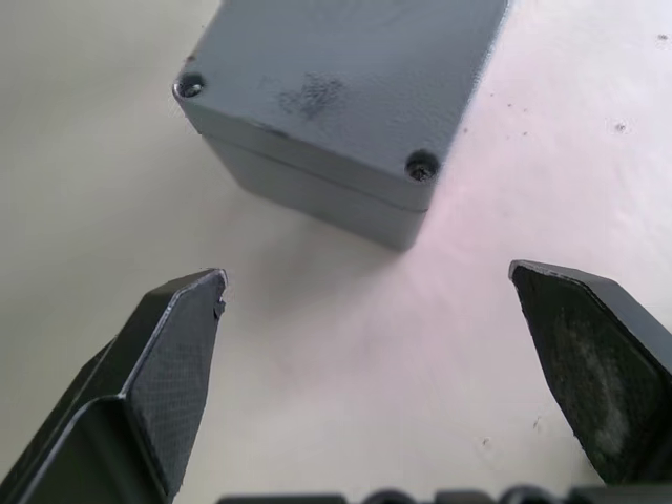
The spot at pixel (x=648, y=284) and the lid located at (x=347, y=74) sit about five inches from each other.
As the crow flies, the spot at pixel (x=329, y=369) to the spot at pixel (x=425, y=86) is three inches.
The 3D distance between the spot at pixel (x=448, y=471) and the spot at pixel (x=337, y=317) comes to two inches.
